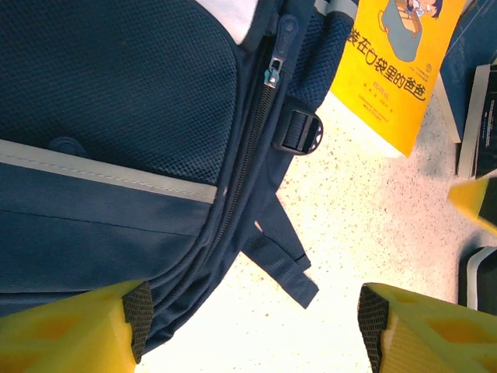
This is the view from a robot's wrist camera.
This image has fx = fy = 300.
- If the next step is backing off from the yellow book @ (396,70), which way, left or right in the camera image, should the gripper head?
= left
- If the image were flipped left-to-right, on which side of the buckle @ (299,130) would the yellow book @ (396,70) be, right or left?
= left
